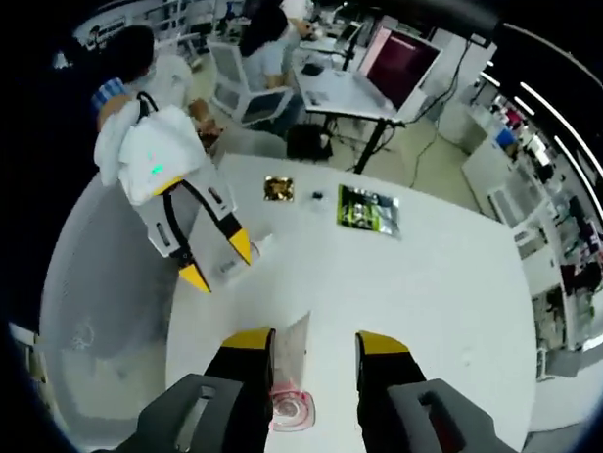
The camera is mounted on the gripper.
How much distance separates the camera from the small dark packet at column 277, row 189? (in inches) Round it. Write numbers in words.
seventeen inches
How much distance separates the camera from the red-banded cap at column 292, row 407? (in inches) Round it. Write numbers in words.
five inches
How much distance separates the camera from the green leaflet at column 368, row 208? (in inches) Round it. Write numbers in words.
eighteen inches
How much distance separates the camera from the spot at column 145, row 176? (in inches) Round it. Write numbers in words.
four inches
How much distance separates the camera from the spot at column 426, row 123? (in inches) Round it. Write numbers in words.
one hundred twelve inches
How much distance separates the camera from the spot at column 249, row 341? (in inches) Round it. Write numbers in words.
three inches
